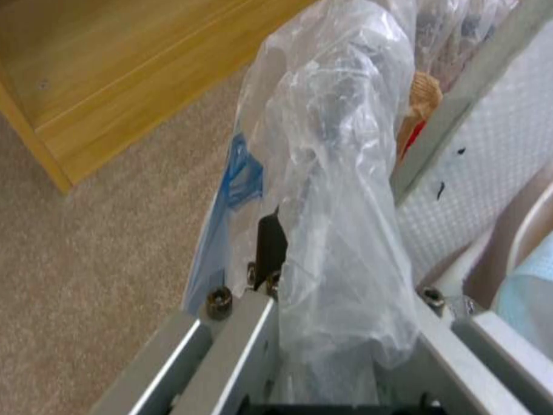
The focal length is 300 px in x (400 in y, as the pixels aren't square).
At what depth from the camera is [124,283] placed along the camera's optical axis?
38.7 centimetres

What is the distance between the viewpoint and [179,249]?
408mm

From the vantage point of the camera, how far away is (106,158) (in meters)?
0.475

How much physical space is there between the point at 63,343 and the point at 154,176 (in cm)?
20.4

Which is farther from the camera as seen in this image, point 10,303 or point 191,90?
point 191,90

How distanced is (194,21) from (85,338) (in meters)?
0.392

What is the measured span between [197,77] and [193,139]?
89mm

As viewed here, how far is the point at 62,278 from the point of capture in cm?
39.0

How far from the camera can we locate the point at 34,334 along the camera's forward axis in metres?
0.358

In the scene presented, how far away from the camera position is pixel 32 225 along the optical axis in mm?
427

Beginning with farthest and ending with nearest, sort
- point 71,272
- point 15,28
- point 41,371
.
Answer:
point 15,28, point 71,272, point 41,371

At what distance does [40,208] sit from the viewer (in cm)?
43.9

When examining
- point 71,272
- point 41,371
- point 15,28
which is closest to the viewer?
point 41,371

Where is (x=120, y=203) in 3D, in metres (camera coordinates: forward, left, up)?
(0.442, 0.233, 0.004)

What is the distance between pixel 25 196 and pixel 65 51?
0.179m

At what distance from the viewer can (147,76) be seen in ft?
1.514

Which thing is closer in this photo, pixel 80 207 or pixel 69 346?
pixel 69 346

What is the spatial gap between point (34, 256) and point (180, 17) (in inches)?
13.87

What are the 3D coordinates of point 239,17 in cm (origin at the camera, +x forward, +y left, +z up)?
(53.0, 6.5, 25.2)

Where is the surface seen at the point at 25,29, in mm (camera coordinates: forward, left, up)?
(492, 415, 221)

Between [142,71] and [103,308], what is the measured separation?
264 millimetres

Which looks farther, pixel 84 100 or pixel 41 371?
pixel 84 100

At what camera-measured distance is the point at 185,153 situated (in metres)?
0.483
